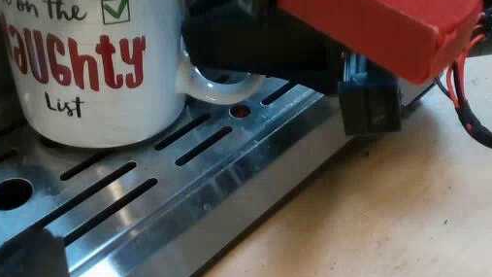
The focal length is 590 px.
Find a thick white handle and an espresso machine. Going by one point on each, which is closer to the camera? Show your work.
Thick white handle: at (191, 83), depth ≈ 28.4 cm
Espresso machine: at (142, 216), depth ≈ 25.8 cm
Comparison: 25.8 < 28.4
Closer to the camera: espresso machine
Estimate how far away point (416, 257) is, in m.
0.32
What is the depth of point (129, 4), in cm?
23.1
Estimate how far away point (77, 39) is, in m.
0.23
